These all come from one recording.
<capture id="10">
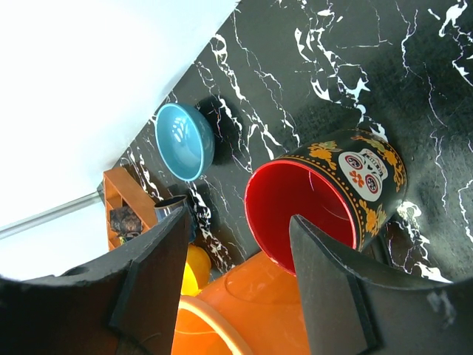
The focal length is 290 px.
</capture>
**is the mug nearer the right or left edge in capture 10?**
right

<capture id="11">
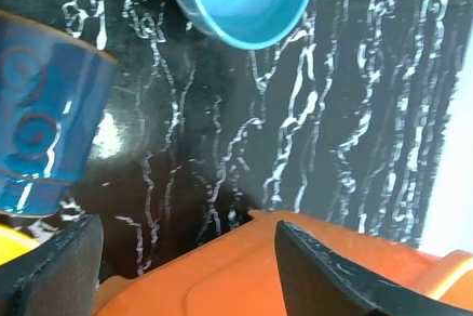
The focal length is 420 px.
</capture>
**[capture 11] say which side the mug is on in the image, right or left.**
left

